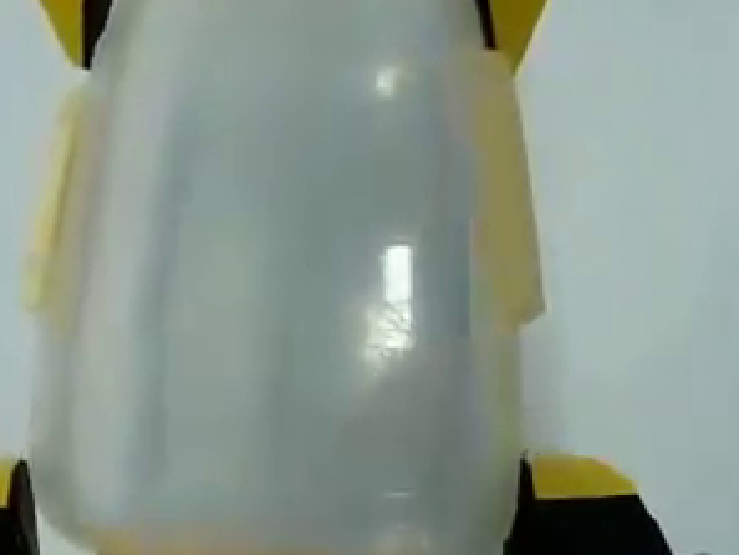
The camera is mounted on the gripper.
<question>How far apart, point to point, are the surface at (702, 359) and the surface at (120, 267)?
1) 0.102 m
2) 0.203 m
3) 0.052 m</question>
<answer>2)</answer>
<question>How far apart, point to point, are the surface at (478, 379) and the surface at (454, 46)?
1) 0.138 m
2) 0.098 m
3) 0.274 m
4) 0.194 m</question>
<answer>2)</answer>
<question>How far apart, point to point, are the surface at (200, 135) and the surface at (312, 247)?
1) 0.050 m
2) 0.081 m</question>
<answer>1)</answer>
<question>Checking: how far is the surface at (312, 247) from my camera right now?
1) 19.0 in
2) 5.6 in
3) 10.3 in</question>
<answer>2)</answer>
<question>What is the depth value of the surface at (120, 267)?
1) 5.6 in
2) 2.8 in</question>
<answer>1)</answer>
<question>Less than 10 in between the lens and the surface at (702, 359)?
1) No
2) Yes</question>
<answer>2)</answer>
